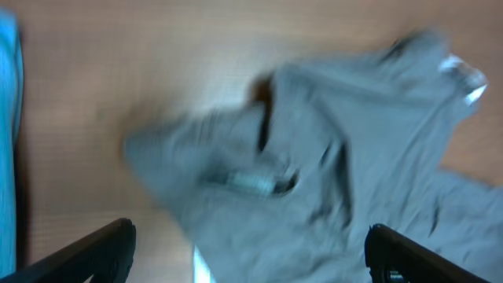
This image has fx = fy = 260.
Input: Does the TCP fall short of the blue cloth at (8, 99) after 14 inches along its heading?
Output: No
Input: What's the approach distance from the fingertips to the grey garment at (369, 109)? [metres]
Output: 0.268 metres
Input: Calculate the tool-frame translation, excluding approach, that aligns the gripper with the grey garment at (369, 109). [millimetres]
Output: Right: 163 millimetres / down: 43 millimetres
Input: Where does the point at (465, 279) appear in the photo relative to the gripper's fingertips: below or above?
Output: Below
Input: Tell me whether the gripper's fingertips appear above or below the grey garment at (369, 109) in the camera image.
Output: Below
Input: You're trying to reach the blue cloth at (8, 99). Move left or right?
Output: Left
